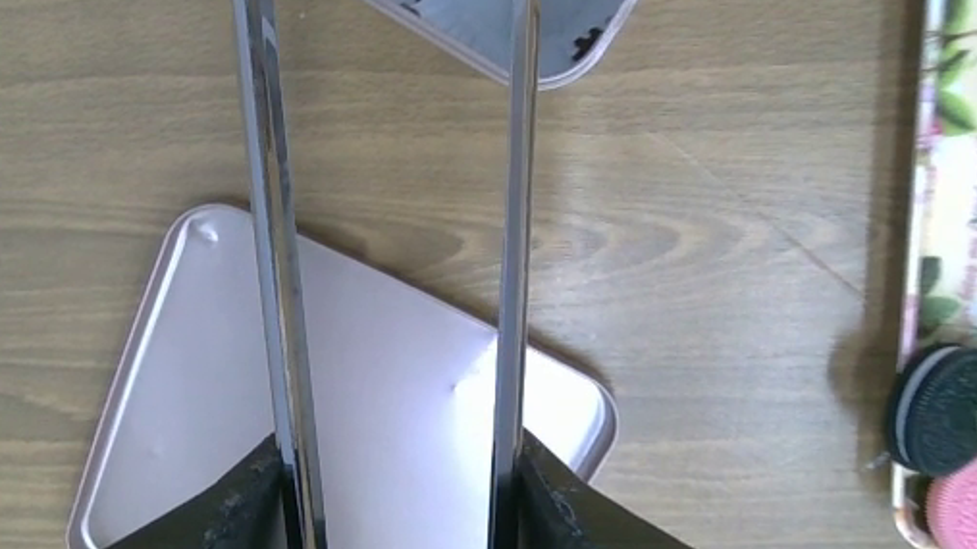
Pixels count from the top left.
**Question:** Straight-line distance, gripper fingertips to the black cookie seen at <939, 388>?
**Answer:** roughly 20.3 cm

**Question:** How far is the pink cookie seen at <970, 503> beyond where the jaws currently end, along the gripper axis?
**Answer:** roughly 4.8 cm

**Question:** What direction, left or right, puts the gripper in line with the pink cookie seen at <970, 503>?
**Answer:** right

**Question:** Depth of the tray seen at <399, 359> from the viewer?
**Answer:** roughly 29.5 cm

